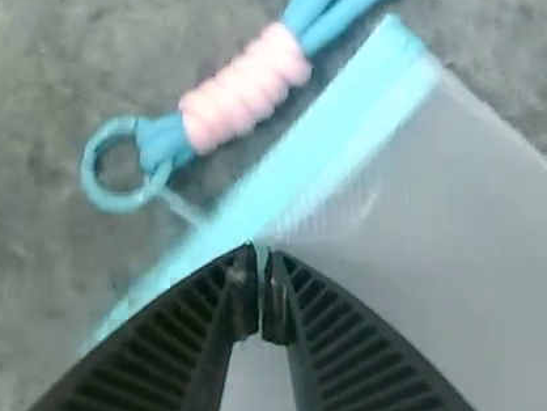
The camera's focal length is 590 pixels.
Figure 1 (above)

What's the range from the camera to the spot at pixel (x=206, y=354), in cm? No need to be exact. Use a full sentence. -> Measured from the camera, the spot at pixel (x=206, y=354) is 10 centimetres away.
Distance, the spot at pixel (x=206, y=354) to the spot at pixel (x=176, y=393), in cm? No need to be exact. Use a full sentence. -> The distance from the spot at pixel (x=206, y=354) to the spot at pixel (x=176, y=393) is 1 centimetre.
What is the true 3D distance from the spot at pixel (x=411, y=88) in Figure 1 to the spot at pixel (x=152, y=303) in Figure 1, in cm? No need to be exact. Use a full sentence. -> The spot at pixel (x=411, y=88) in Figure 1 and the spot at pixel (x=152, y=303) in Figure 1 sit about 7 centimetres from each other.
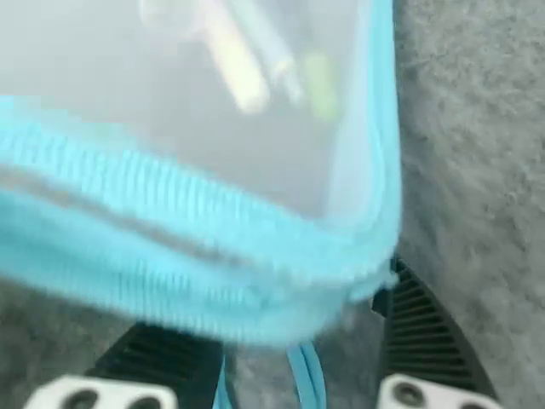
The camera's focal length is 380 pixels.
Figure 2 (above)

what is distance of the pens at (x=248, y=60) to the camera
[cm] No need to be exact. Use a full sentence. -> From the lens, the pens at (x=248, y=60) is about 18 centimetres away.
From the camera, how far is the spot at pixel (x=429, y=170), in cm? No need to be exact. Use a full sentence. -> Seen from the camera, the spot at pixel (x=429, y=170) lies at a depth of 17 centimetres.
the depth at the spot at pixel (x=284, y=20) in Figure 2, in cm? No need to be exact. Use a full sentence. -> The range from the camera to the spot at pixel (x=284, y=20) in Figure 2 is 18 centimetres.
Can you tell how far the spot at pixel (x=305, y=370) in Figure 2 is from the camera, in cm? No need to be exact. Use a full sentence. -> The spot at pixel (x=305, y=370) in Figure 2 appears at a camera distance of 15 centimetres.
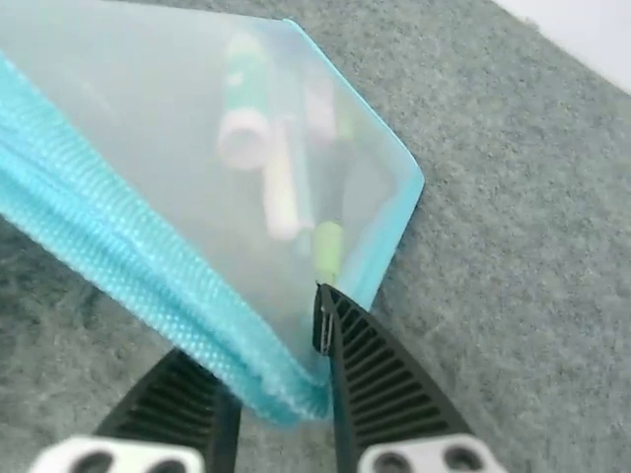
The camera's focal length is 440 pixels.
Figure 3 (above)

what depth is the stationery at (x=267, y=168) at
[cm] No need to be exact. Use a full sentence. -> Seen from the camera, the stationery at (x=267, y=168) lies at a depth of 21 centimetres.
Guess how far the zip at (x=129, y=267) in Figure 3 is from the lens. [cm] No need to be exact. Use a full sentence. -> The zip at (x=129, y=267) in Figure 3 sits 9 centimetres from the camera.
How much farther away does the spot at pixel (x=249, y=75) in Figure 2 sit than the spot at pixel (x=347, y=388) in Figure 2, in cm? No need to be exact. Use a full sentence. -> Along the optical axis, the spot at pixel (x=249, y=75) in Figure 2 is offset behind the spot at pixel (x=347, y=388) in Figure 2 by 3 centimetres.
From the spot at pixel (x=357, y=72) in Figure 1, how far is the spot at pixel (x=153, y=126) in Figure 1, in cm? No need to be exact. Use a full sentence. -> The segment joining the spot at pixel (x=357, y=72) in Figure 1 and the spot at pixel (x=153, y=126) in Figure 1 has a length of 5 centimetres.
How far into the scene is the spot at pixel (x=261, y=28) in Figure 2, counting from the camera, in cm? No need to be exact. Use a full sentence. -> The depth of the spot at pixel (x=261, y=28) in Figure 2 is 18 centimetres.
